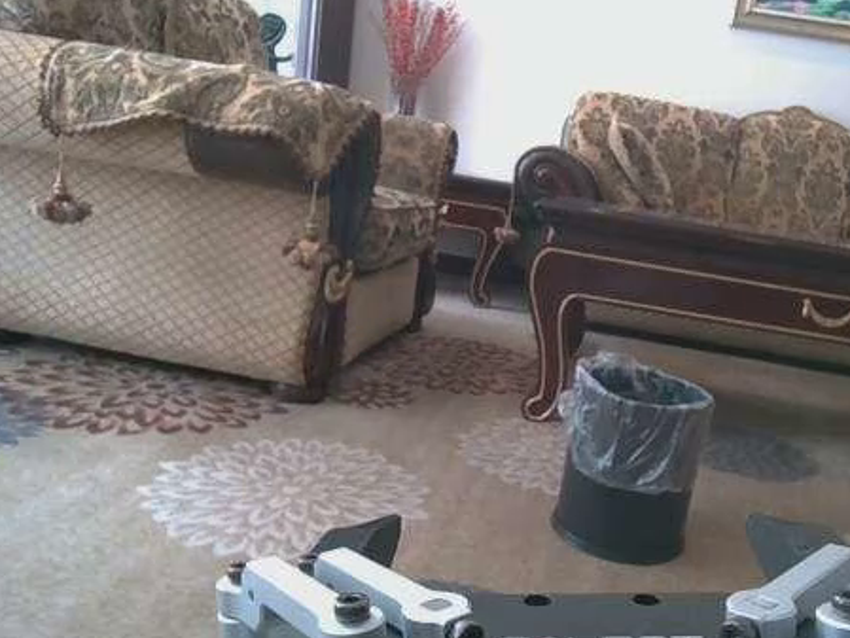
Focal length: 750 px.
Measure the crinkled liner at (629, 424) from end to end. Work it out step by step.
True span: about 24.5 cm
Edges: (560, 405), (702, 445)
Span in pixels = sqrt((702 - 560)^2 + (445 - 405)^2) = 148 px
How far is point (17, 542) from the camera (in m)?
0.96
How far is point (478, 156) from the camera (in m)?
3.72
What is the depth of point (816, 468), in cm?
174.7
